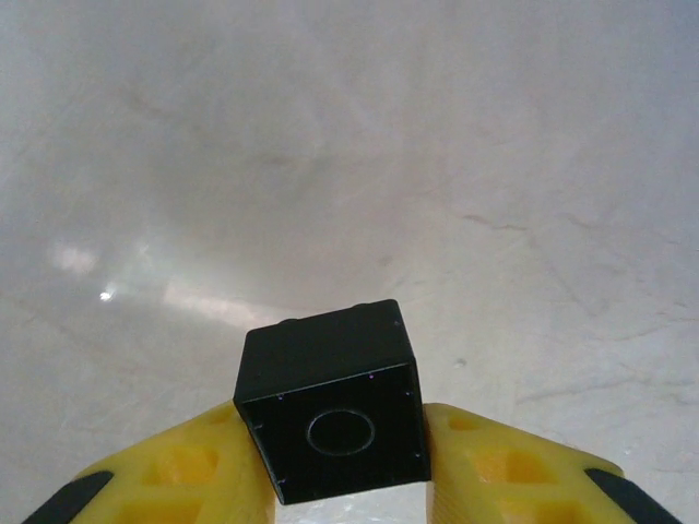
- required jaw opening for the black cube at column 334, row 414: 31 millimetres
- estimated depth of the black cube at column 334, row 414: 76 millimetres
